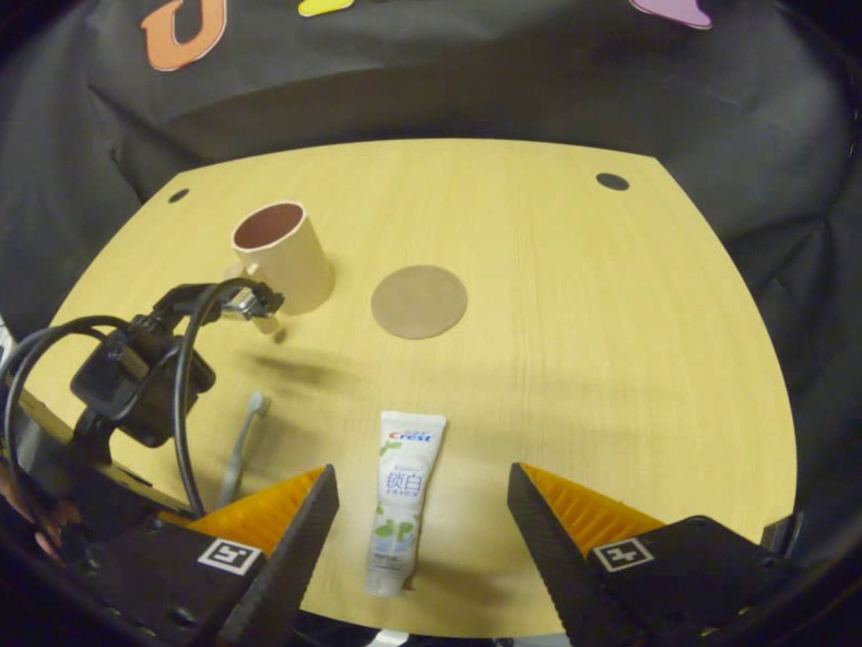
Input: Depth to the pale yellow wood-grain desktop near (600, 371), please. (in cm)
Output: About 27.9 cm from the camera.
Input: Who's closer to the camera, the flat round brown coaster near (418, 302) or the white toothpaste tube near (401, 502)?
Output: The closer one is the white toothpaste tube.
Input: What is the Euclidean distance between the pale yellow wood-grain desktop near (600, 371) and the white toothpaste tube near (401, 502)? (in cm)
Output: It comes to 20.5 cm.
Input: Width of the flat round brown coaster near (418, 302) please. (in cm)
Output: Close to 9.6 cm.
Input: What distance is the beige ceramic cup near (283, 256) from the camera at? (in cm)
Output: The beige ceramic cup near (283, 256) sits about 28.7 cm away.
